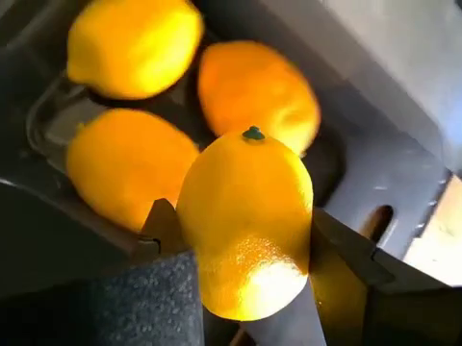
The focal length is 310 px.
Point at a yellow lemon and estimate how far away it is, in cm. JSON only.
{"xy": [244, 200], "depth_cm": 8.2}
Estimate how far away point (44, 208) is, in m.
0.177
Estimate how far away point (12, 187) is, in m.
0.172
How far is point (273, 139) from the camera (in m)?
0.094
